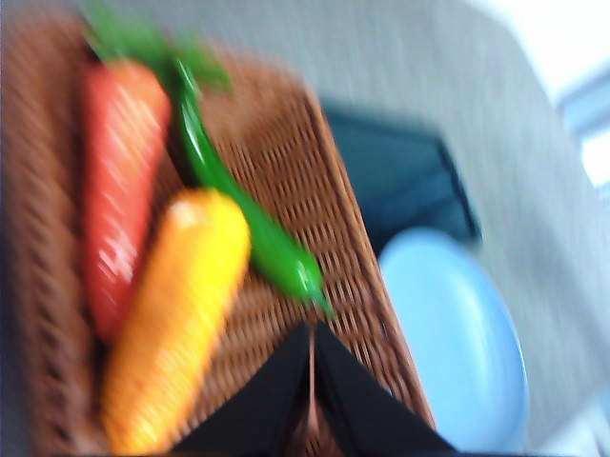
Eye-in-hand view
Query: Estimate how far from the lens the point at <443, 183> is.
Result: Approximately 0.515 m
Query: Estimate how far from the lens the point at <341, 126> is.
Result: Approximately 0.437 m
Query: Estimate how far from the lens the point at <48, 308> is.
Result: Approximately 0.164 m
